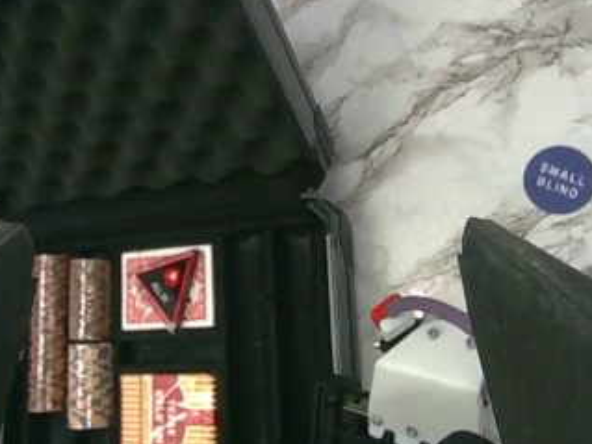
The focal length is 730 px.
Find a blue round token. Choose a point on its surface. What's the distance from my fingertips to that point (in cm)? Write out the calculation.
Where the fingertips would meet: at (246, 242), depth ≈ 14.9 cm
Blue round token: at (559, 173), depth ≈ 50.5 cm
Forward = object depth − fingertip depth = 50.5 − 14.9 = 35.6 cm
Right of the fingertips ≈ 20.4 cm
Down from the fingertips ≈ -0.1 cm
Total distance = √(forward² + right² + down²) = √(35.6² + 20.4² + (-0.1)²) = 41.0 cm
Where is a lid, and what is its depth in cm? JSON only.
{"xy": [106, 71], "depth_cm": 52.7}
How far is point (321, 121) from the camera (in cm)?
53.2
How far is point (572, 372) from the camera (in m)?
0.093
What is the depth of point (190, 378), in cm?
57.4
